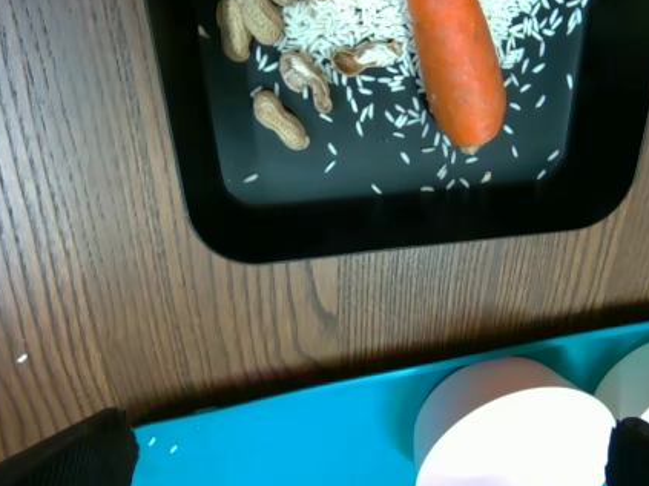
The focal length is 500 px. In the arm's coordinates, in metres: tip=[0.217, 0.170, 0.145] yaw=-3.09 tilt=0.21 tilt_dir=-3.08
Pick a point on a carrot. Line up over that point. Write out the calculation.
Carrot: pixel (457, 54)
Spot straight below the gripper: (302, 192)
Gap right in the image ≈ 0.059 m
Gap up in the image ≈ 0.060 m
Image right, in the arm's axes = (cos(yaw), sin(yaw)) = (cos(-3.09), sin(-3.09)) = (-0.999, -0.052)
Image up, in the arm's axes = (-sin(yaw), cos(yaw)) = (0.052, -0.999)
Move = gap right × image right + gap up × image up = 0.059 × (-0.999, -0.052) + 0.060 × (0.052, -0.999) = (-0.056, -0.063) m
Goal = tip + move = (0.217, 0.170) + (-0.056, -0.063) = (0.161, 0.107) m
Distance to move = √((-0.056)² + (-0.063)²) = 0.084 m
Lined up before moving (within 0.02 m)? 0.084 ≥ 0.02, so no
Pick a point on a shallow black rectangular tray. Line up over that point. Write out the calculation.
Shallow black rectangular tray: pixel (304, 218)
Spot straight below the gripper: (302, 192)
Gap right in the image ≈ -0.001 m
Gap up in the image ≈ -0.011 m
Image right, in the arm's axes = (cos(yaw), sin(yaw)) = (cos(-3.09), sin(-3.09)) = (-0.999, -0.052)
Image up, in the arm's axes = (-sin(yaw), cos(yaw)) = (0.052, -0.999)
Move = gap right × image right + gap up × image up = -0.001 × (-0.999, -0.052) + (-0.011) × (0.052, -0.999) = (0.000, 0.011) m
Goal = tip + move = (0.217, 0.170) + (0.000, 0.011) = (0.217, 0.181) m
Distance to move = √(0.000² + 0.011²) = 0.011 m
Lined up before moving (within 0.02 m)? 0.011 < 0.02, so yes
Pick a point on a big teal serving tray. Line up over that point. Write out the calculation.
Big teal serving tray: pixel (287, 463)
Spot straight below the gripper: (302, 192)
Gap right in the image ≈ -0.019 m
Gap up in the image ≈ -0.170 m
Image right, in the arm's axes = (cos(yaw), sin(yaw)) = (cos(-3.09), sin(-3.09)) = (-0.999, -0.052)
Image up, in the arm's axes = (-sin(yaw), cos(yaw)) = (0.052, -0.999)
Move = gap right × image right + gap up × image up = -0.019 × (-0.999, -0.052) + (-0.170) × (0.052, -0.999) = (0.010, 0.171) m
Goal = tip + move = (0.217, 0.170) + (0.010, 0.171) = (0.227, 0.341) m
Distance to move = √(0.010² + 0.171²) = 0.171 m
Lined up before moving (within 0.02 m)? 0.171 ≥ 0.02, so no
